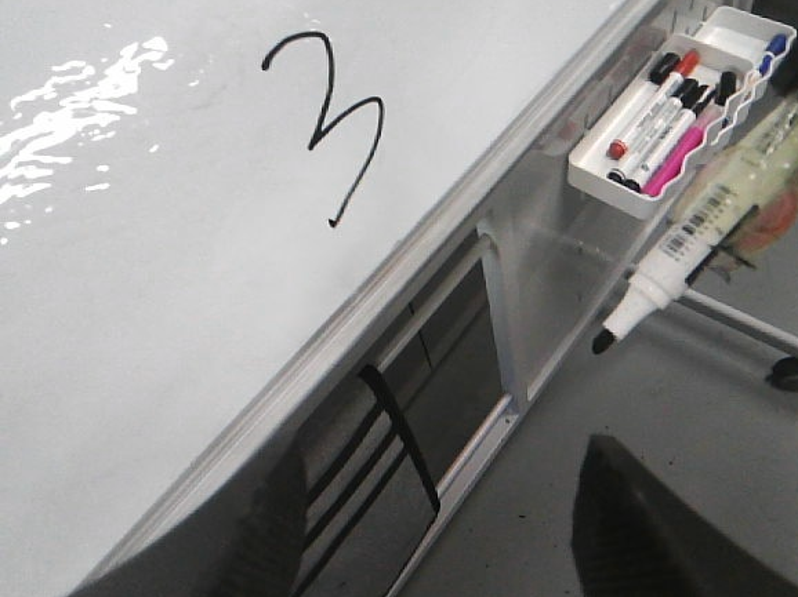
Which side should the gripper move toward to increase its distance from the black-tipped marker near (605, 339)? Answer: Left.
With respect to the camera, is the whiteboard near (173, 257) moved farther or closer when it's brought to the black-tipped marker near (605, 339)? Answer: Closer.
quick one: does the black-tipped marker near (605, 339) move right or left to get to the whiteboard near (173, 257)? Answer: Left.
